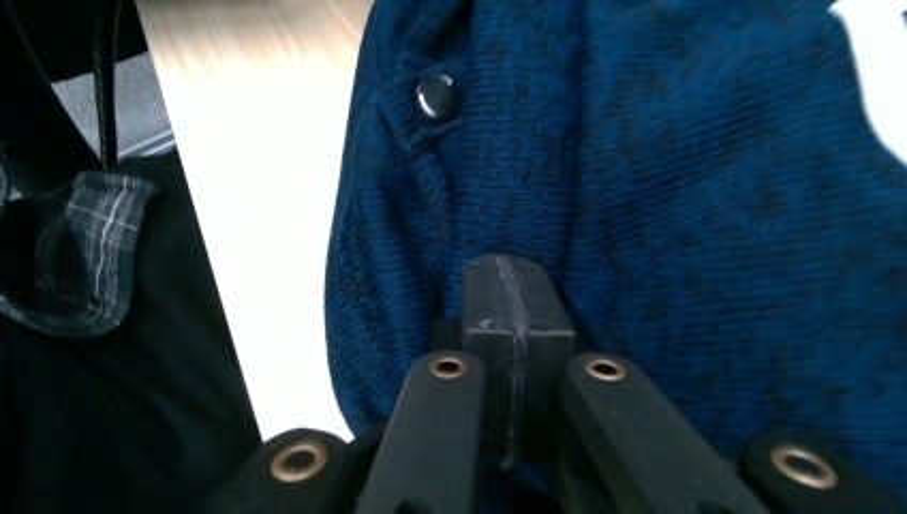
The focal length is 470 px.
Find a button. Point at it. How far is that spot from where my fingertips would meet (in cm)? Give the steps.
Where the fingertips would meet: at (489, 283), depth ~ 11.2 cm
Button: at (439, 95), depth ~ 12.8 cm
Ahead = object depth - fingertip depth = 12.8 - 11.2 = 1.6 cm
Right of the fingertips ~ -1.2 cm
Down from the fingertips ~ -5.1 cm
Distance = sqrt(ahead**2 + right**2 + down**2) = sqrt(1.6**2 + (-1.2)**2 + (-5.1)**2) = 5.5 cm
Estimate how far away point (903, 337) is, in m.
0.092
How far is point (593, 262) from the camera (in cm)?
11.4
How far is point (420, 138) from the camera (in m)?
0.126
